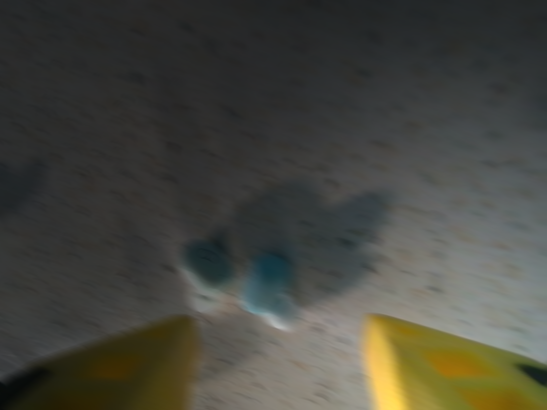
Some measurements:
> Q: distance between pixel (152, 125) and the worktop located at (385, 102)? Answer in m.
The vector from pixel (152, 125) to the worktop located at (385, 102) has a length of 0.083 m.
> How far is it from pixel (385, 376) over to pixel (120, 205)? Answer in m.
The vector from pixel (385, 376) to pixel (120, 205) has a length of 0.114 m.
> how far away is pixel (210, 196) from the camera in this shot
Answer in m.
Pixel (210, 196) has a depth from the camera of 0.124 m.
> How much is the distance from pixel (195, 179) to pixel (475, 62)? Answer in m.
From pixel (195, 179) to pixel (475, 62) it is 0.097 m.
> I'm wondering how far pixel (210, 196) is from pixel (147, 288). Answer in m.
In the real scene, pixel (147, 288) and pixel (210, 196) are separated by 0.050 m, point to point.
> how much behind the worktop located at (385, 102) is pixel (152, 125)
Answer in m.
Pixel (152, 125) is farther from the camera than the worktop located at (385, 102) by 0.023 m.
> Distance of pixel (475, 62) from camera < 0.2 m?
Yes.
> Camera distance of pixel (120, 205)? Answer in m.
The depth of pixel (120, 205) is 0.136 m.
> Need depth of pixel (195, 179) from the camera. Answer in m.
From the lens, pixel (195, 179) is about 0.125 m away.
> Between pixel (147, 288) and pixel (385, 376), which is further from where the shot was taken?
In this photo, of pixel (385, 376) and pixel (147, 288), the more distant one is pixel (147, 288).
